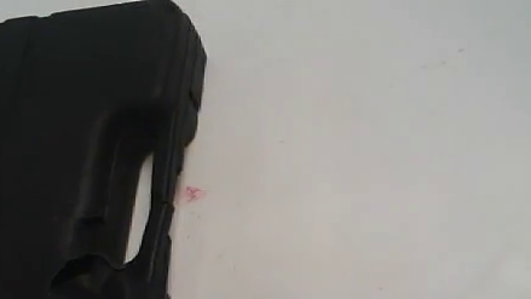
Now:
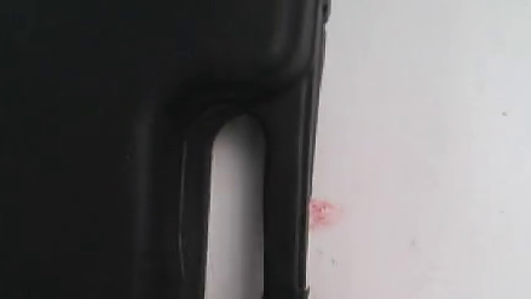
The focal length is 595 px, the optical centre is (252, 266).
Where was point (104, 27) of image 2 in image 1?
[89, 90]
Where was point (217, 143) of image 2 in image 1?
[143, 166]
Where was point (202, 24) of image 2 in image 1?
[128, 86]
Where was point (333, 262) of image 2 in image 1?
[199, 217]
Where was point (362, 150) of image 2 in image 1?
[216, 163]
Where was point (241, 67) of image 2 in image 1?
[143, 101]
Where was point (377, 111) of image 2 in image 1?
[224, 145]
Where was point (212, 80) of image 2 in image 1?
[130, 108]
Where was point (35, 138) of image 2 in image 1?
[51, 133]
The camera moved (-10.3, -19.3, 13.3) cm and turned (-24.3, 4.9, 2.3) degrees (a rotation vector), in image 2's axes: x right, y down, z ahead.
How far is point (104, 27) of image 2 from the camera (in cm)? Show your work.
Same point in image 1: (89, 90)
Lens distortion: small
Corrected for the turn = (89, 90) rotated by (24.3, -4.9, -2.3) degrees = (-36, -249)
Parallax in y = -249 - 27 = -276 px
Pixels from centre = -249 - 266 = -515 px
Depth = (focal length * move down - pixels from centre * move ahead) / parallax = (595 * (-19.3) - (-515) * 13.3) / (-276) = (-11483.5 - (-6849.5)) / (-276) = -4634 / (-276) = 16.8 cm
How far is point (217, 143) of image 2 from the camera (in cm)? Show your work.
Same point in image 1: (143, 166)
Lens distortion: small
Corrected for the turn = (143, 166) rotated by (24.3, -4.9, -2.3) degrees = (52, -132)
Parallax in y = -132 - 143 = -275 px
Pixels from centre = -132 - 266 = -398 px
Depth = (focal length * move down - pixels from centre * move ahead) / parallax = (595 * (-19.3) - (-398) * 13.3) / (-275) = (-11483.5 - (-5293.4)) / (-275) = -6190.1 / (-275) = 22.5 cm
